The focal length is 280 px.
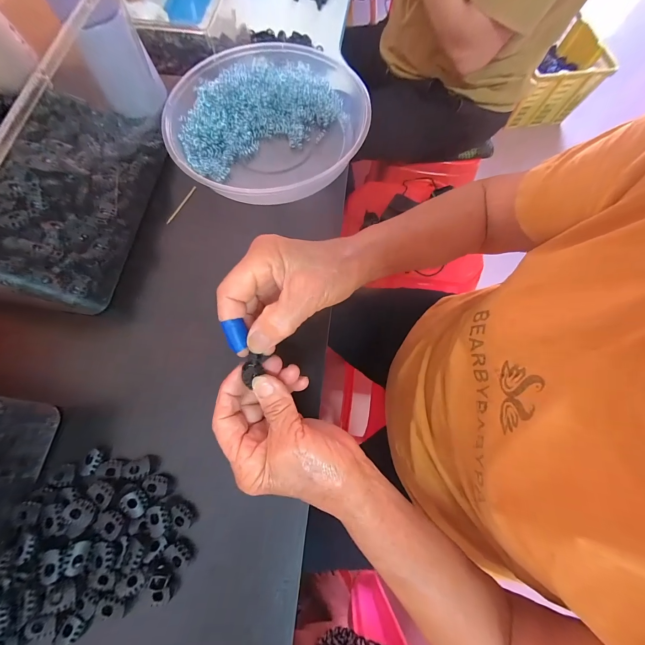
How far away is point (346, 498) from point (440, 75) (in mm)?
736

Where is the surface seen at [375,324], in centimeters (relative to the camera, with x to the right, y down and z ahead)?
(10.0, 0.3, 52.7)

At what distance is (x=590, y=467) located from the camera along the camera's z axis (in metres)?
0.157

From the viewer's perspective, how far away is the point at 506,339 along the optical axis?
0.232 meters

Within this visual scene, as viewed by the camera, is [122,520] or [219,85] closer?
[122,520]

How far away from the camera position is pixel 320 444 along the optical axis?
0.191 metres

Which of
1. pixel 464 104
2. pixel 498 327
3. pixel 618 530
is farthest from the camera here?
pixel 464 104

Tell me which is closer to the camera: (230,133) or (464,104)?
(230,133)

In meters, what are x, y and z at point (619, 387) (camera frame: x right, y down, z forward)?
(0.165, 0.036, 0.157)

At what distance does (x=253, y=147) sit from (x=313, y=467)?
0.361 meters

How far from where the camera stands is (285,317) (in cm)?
18.5

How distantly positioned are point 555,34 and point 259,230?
0.668 metres

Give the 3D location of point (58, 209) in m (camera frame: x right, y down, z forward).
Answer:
(-0.257, -0.110, 0.274)

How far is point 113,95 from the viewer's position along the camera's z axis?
0.343m

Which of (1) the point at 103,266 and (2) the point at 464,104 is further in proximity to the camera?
(2) the point at 464,104

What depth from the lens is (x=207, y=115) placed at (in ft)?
1.126

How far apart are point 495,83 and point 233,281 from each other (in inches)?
27.20

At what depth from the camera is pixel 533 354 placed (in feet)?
0.687

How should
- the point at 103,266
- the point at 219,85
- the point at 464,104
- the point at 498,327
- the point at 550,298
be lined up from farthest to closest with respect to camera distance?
1. the point at 464,104
2. the point at 219,85
3. the point at 103,266
4. the point at 498,327
5. the point at 550,298

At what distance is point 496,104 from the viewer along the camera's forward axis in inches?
23.01

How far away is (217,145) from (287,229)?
128mm

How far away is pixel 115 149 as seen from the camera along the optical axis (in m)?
0.322

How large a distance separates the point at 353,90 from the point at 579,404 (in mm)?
407
